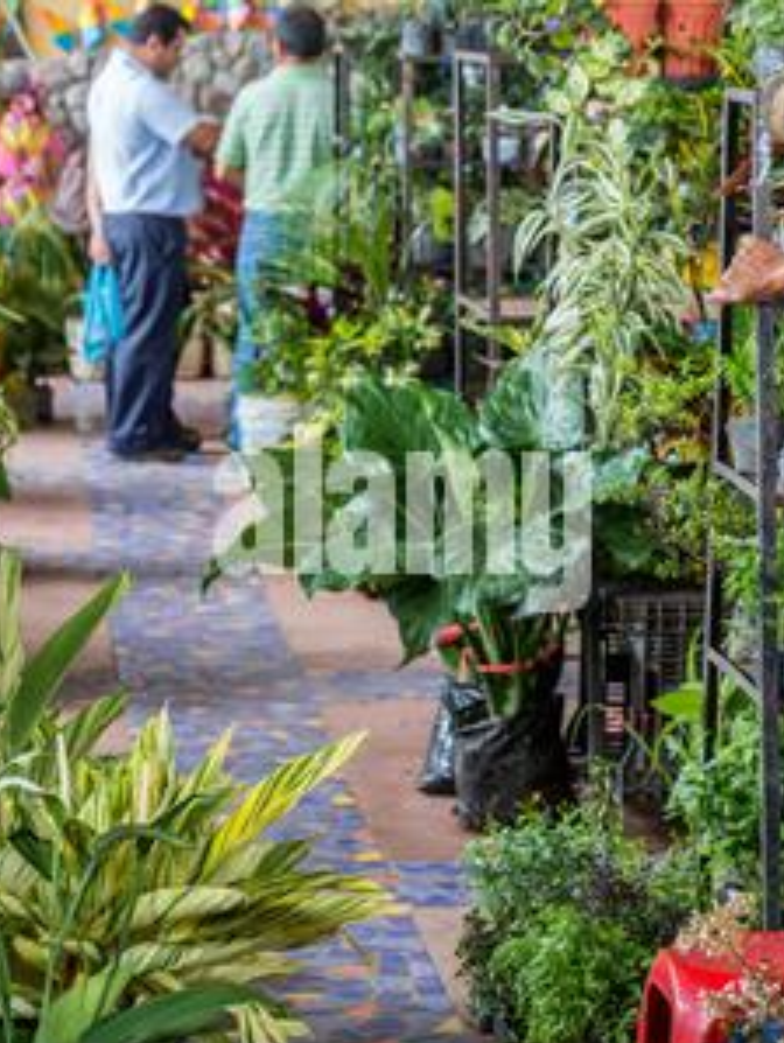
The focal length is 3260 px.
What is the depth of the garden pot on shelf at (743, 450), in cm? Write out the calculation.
Edge pixels: (744, 415), (749, 477)
Actual size ≈ 11.0 cm
Apparent size = √((749 - 744)² + (477 - 415)²) = 62 px
Distance from the camera = focal length × actual size / apparent size = 3260 × 11.0 / 62 = 578.4 cm
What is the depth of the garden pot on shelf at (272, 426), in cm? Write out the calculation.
Edge pixels: (234, 415), (302, 415)
Actual size ≈ 23.1 cm
Apparent size = 302 - 234 = 68 px
Distance from the camera = focal length × actual size / apparent size = 3260 × 23.1 / 68 = 1107.4 cm
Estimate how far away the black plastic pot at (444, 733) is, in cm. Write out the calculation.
Edge pixels: (470, 681), (439, 796)
Actual size ≈ 26.7 cm
Apparent size = √((470 - 439)² + (796 - 681)²) = 119 px
Distance from the camera = focal length × actual size / apparent size = 3260 × 26.7 / 119 = 731.4 cm
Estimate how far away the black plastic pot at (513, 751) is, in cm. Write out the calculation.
Edge pixels: (546, 671), (468, 829)
Actual size ≈ 38.5 cm
Apparent size = √((546 - 468)² + (829 - 671)²) = 176 px
Distance from the camera = focal length × actual size / apparent size = 3260 × 38.5 / 176 = 713.1 cm
